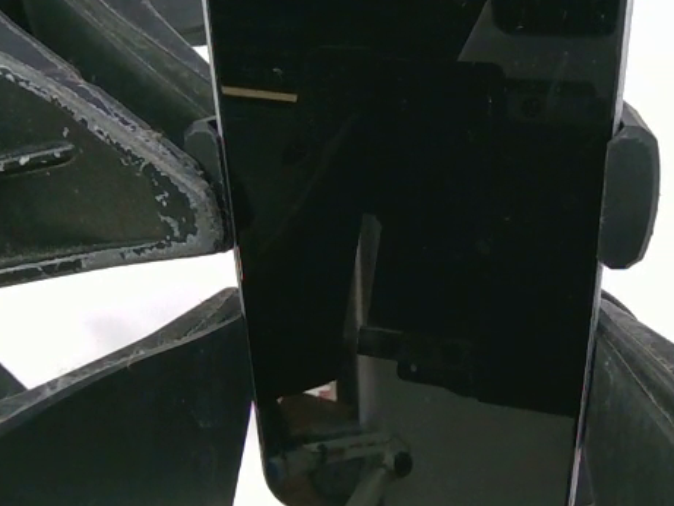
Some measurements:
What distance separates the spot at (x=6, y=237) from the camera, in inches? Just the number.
5.7
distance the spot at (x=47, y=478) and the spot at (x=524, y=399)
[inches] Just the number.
3.4
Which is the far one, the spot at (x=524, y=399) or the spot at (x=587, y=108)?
spot at (x=524, y=399)
